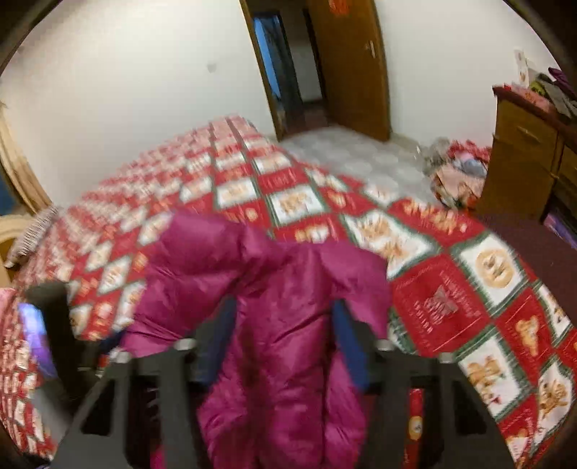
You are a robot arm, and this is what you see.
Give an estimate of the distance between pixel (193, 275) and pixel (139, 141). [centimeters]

roughly 201.3 cm

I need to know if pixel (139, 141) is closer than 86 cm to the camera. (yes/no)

No

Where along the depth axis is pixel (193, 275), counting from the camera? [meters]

Roughly 0.207 m.

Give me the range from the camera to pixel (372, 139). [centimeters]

It's 192.4 cm away.

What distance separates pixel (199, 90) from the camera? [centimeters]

Its depth is about 148.9 cm.

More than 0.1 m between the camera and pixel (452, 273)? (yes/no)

Yes

